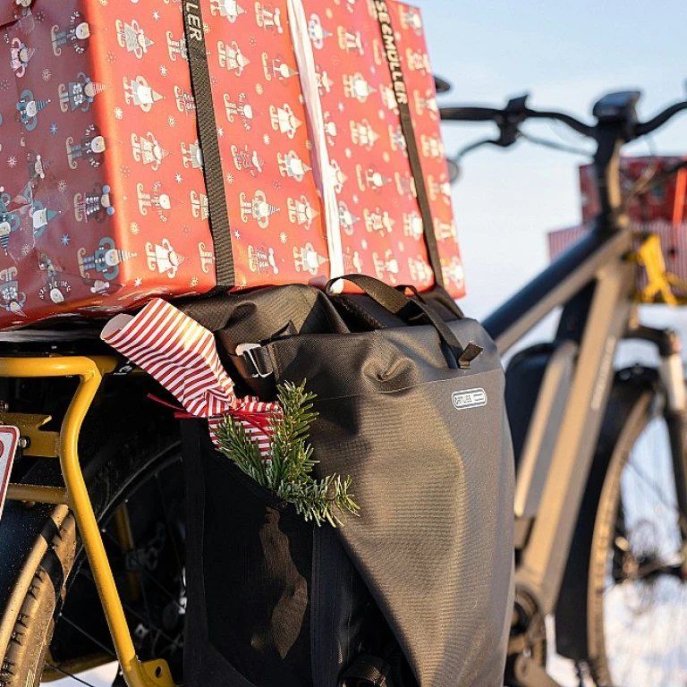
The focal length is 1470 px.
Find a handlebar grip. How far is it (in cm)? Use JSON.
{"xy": [470, 114], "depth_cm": 236.5}
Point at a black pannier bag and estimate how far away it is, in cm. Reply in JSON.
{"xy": [401, 489], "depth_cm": 156.4}
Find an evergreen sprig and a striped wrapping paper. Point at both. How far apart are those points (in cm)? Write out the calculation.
Evergreen sprig: at (289, 459), depth ≈ 151.2 cm
Striped wrapping paper: at (186, 366), depth ≈ 150.4 cm
Difference across the image ≈ 14.2 cm
Depth difference = 151.2 − 150.4 = 0.8 cm
Total distance = √(difference across the image² + depth difference²) = √(14.2² + 0.8²) = 14.2 cm
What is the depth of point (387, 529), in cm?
155.2
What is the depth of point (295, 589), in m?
1.556
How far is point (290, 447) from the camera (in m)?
1.510
